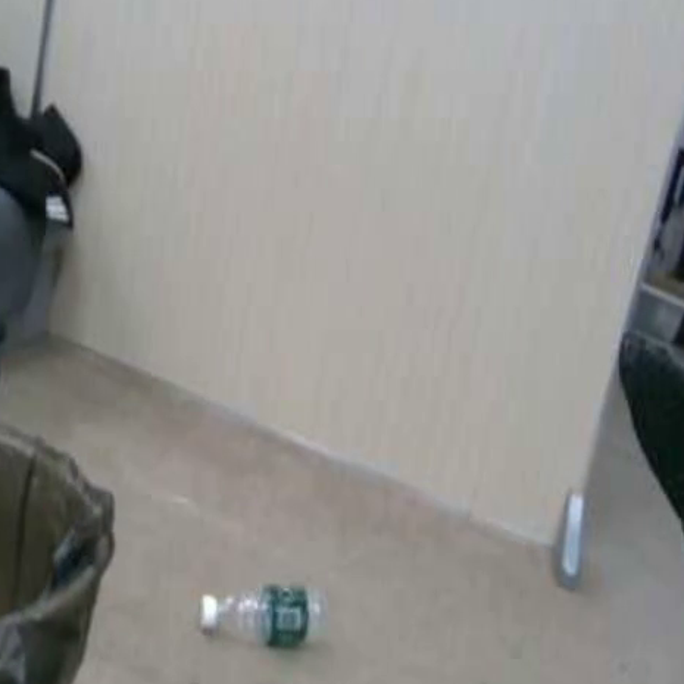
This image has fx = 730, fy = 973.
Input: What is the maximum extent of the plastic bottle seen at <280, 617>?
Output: 170 mm.
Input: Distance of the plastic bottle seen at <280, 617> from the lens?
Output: The plastic bottle seen at <280, 617> sits about 971 mm away.
